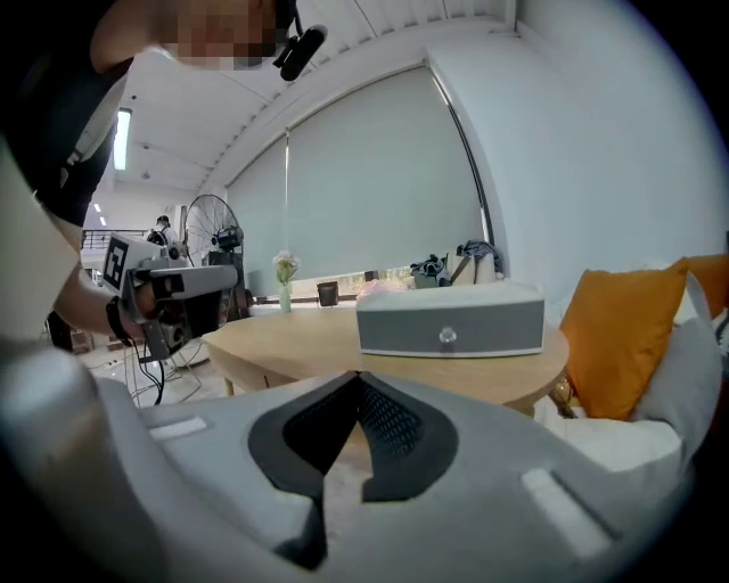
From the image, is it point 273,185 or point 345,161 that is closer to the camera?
point 345,161

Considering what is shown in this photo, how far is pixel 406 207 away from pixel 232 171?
2844 mm

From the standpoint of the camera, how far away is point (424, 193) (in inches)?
43.26

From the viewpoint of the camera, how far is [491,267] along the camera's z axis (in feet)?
2.558

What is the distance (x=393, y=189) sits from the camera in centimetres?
118.4

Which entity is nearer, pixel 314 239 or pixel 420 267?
pixel 420 267

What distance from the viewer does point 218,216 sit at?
207.7 cm

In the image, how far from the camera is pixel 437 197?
1.066m

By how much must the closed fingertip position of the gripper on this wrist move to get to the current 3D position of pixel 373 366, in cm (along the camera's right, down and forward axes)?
(2.3, 5.1, 11.1)

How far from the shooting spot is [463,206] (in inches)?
39.66

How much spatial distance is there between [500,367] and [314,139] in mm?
2172

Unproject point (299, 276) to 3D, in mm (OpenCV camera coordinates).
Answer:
(-622, -118, 1659)

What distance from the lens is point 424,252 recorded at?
1.154 metres

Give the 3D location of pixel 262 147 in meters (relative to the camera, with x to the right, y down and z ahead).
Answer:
(-1.330, -1.896, 1.743)

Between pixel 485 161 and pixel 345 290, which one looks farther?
pixel 345 290

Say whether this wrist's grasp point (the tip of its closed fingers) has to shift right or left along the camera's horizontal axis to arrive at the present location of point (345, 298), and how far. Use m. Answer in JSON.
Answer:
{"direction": "left", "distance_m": 0.128}

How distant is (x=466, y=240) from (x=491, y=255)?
0.292 m

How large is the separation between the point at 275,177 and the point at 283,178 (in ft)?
0.552

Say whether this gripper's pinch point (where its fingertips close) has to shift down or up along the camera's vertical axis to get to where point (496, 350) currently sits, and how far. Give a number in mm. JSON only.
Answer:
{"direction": "down", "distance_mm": 24}

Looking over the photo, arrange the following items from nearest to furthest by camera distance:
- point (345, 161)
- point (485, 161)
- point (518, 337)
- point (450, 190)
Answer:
point (518, 337) → point (485, 161) → point (450, 190) → point (345, 161)

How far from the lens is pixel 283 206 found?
66.02 inches

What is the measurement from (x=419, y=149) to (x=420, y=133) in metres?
0.157

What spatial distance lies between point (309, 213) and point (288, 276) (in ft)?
3.258

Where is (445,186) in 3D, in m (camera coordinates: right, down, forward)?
(0.593, -0.713, 1.032)

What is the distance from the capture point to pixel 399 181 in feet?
3.805

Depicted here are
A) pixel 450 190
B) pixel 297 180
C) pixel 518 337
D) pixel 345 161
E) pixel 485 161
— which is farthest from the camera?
pixel 297 180

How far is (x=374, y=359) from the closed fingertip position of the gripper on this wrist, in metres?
0.141
